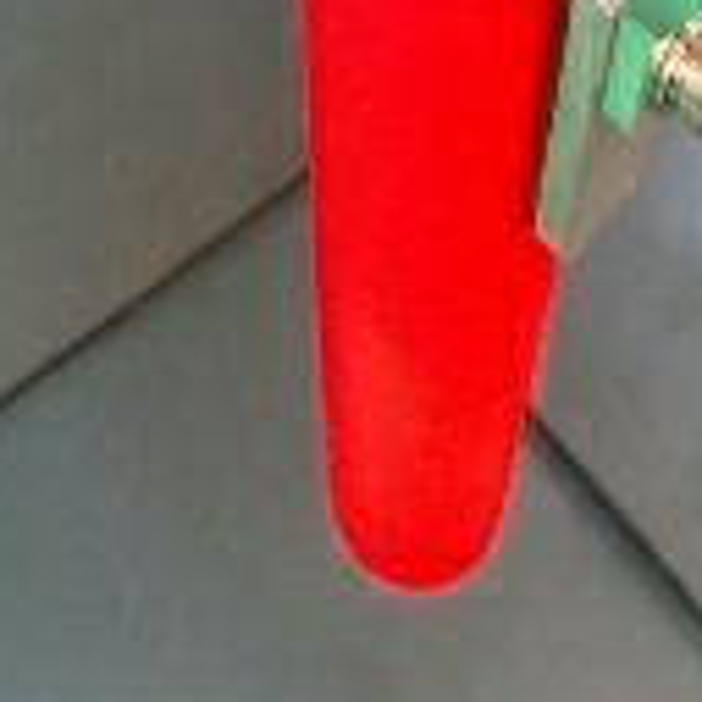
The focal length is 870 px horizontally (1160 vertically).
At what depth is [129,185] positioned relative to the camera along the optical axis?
39.7 centimetres

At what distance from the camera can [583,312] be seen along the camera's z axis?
388 millimetres

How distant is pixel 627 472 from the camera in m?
0.377

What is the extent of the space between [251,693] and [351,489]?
0.477ft

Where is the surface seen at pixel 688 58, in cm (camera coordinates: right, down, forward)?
(4.3, -2.8, 10.6)

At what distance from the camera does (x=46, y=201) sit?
377 mm

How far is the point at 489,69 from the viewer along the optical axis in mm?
125

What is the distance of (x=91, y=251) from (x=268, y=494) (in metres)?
0.114

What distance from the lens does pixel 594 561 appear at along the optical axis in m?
0.378

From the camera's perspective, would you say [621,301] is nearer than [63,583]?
No

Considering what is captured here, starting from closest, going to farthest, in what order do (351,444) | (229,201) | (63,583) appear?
1. (351,444)
2. (63,583)
3. (229,201)

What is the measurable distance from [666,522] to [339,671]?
5.72 inches

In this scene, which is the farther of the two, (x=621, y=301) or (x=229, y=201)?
(x=229, y=201)

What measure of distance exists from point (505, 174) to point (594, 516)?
270 mm

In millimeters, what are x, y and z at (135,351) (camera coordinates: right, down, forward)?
(-98, -1, 402)

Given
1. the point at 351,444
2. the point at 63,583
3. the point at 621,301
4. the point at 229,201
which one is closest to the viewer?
the point at 351,444

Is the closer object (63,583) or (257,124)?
(63,583)

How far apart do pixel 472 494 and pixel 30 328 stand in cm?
24.0

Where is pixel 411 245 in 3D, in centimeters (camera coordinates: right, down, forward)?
(1.1, -1.4, 15.4)

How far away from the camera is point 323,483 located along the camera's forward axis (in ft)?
1.255

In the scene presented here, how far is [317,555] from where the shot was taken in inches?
14.49

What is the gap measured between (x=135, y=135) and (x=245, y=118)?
5.7 cm

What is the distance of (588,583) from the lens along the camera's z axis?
0.374 meters
